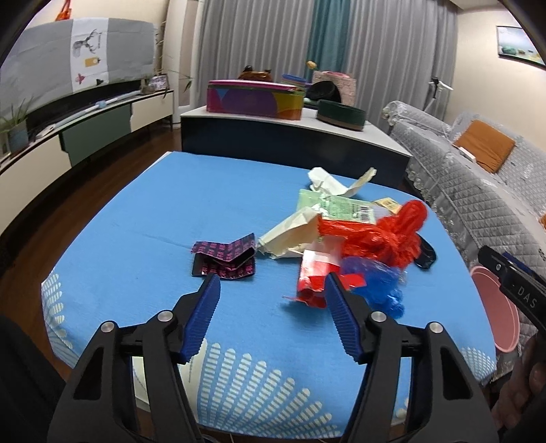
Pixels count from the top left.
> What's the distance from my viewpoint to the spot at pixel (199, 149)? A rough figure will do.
approximately 489 mm
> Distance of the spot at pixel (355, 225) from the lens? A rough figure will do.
approximately 230 mm
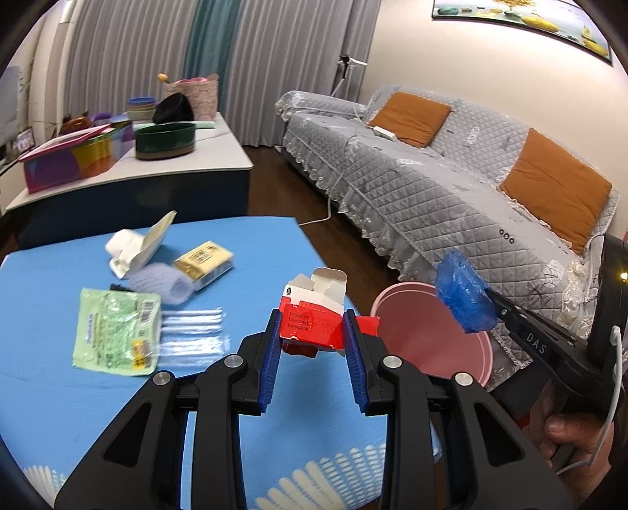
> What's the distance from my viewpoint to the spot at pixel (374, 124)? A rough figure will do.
approximately 1439 mm
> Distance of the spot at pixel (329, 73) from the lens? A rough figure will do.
approximately 1871 mm
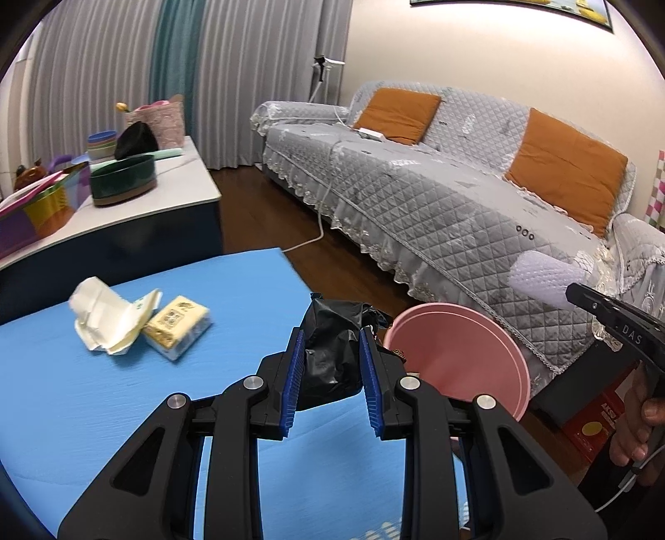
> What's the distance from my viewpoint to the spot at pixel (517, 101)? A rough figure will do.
approximately 820 mm
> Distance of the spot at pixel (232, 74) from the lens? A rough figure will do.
approximately 1483 mm
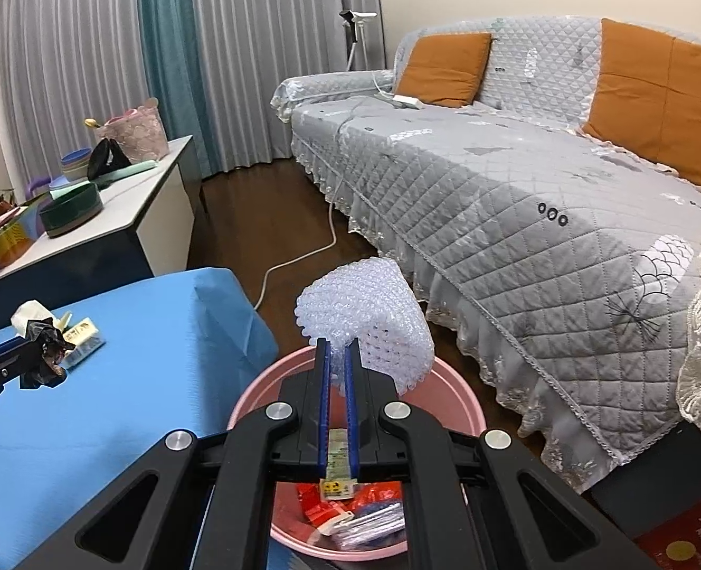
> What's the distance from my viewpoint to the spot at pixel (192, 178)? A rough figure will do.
approximately 1132 mm
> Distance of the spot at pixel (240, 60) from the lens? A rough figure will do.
approximately 1689 mm
